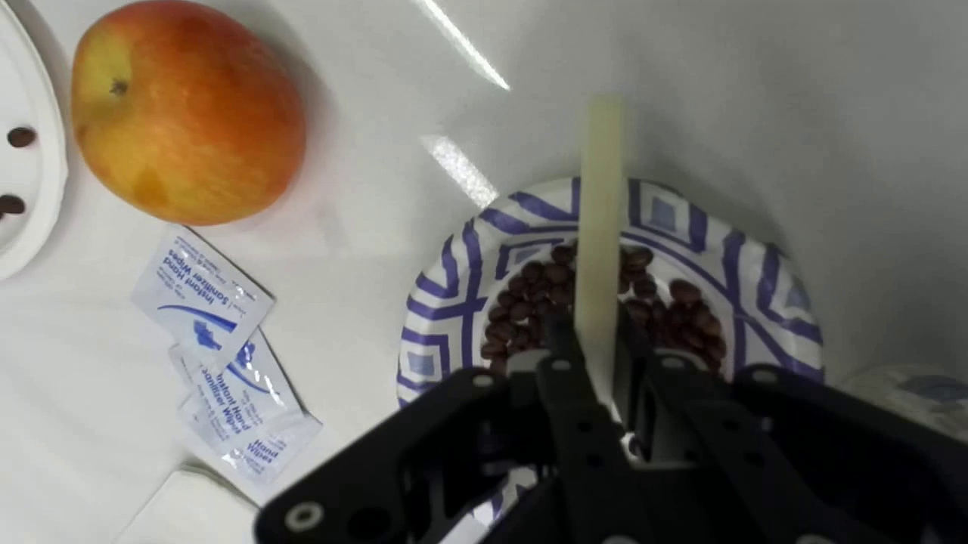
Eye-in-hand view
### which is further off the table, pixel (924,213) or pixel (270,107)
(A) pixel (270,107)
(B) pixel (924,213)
A

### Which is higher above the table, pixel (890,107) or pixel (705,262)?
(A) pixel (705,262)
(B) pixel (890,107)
A

